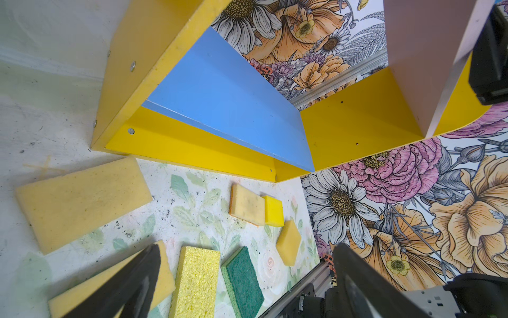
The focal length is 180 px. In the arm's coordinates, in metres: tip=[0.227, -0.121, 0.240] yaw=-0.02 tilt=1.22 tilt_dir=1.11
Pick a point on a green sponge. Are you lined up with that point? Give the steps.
Green sponge: pixel (239, 273)
Spot straight below the gripper: (103, 265)
Gap right in the image ≈ 0.230 m
Gap up in the image ≈ -0.011 m
Image right, in the arm's axes = (cos(yaw), sin(yaw)) = (cos(-0.02), sin(-0.02)) = (1.000, -0.020)
Image up, in the arm's axes = (-sin(yaw), cos(yaw)) = (0.020, 1.000)
Move = gap right · image right + gap up · image up = 0.230 · (1.000, -0.020) + (-0.011) · (0.020, 1.000) = (0.230, -0.016) m
New position = tip + move = (0.227, -0.121) + (0.230, -0.016) = (0.457, -0.137) m
Distance to move = √(0.230² + (-0.016)²) = 0.231 m
Lined up (within 0.02 m)? 0.231 ≥ 0.02, so no
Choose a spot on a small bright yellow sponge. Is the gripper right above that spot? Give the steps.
Small bright yellow sponge: pixel (274, 214)
Spot straight below the gripper: (103, 265)
Gap right in the image ≈ 0.367 m
Gap up in the image ≈ 0.118 m
Image right, in the arm's axes = (cos(yaw), sin(yaw)) = (cos(-0.02), sin(-0.02)) = (1.000, -0.020)
Image up, in the arm's axes = (-sin(yaw), cos(yaw)) = (0.020, 1.000)
Move = gap right · image right + gap up · image up = 0.367 · (1.000, -0.020) + 0.118 · (0.020, 1.000) = (0.369, 0.111) m
New position = tip + move = (0.227, -0.121) + (0.369, 0.111) = (0.596, -0.010) m
Distance to move = √(0.369² + 0.111²) = 0.385 m
Lined up (within 0.02 m)? 0.385 ≥ 0.02, so no
